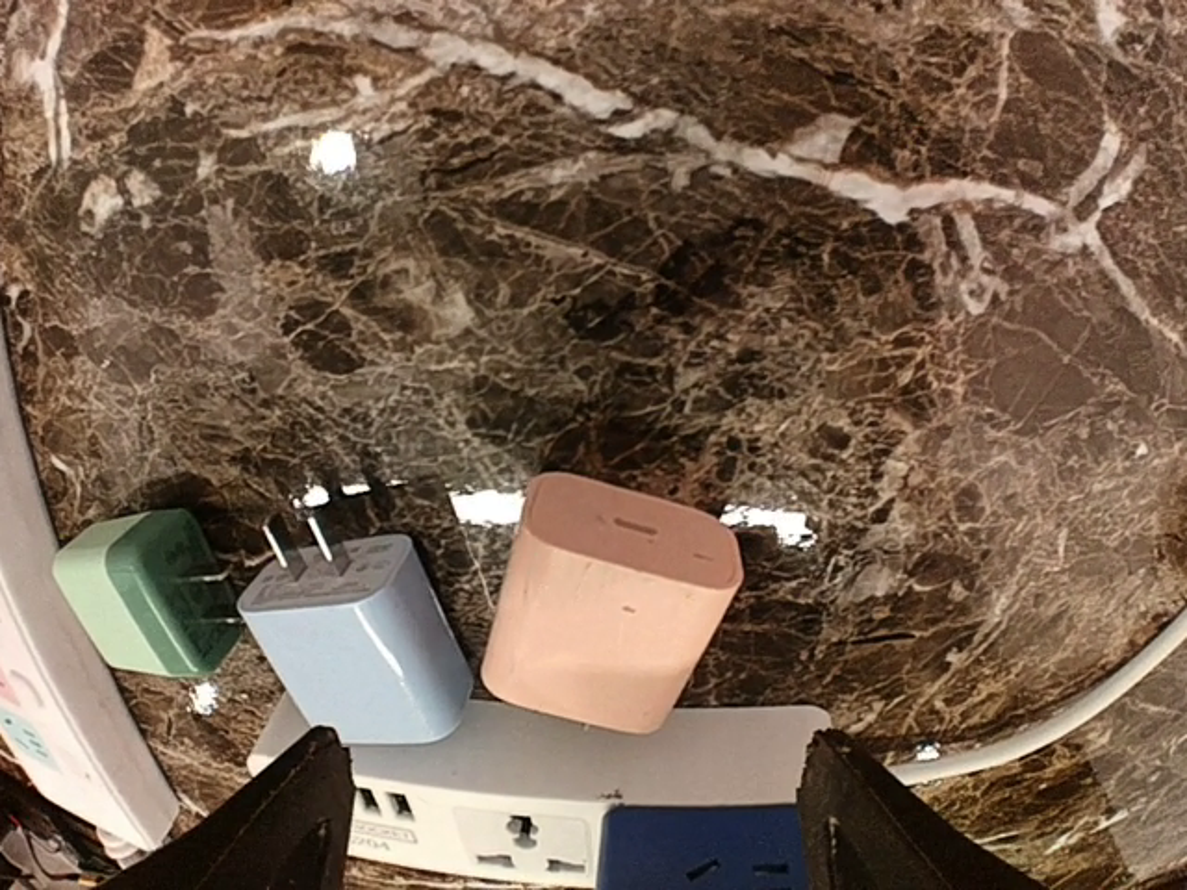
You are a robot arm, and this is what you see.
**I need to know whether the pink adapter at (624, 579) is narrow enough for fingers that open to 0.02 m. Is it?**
nope

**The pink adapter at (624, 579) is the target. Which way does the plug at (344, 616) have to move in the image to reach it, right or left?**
right

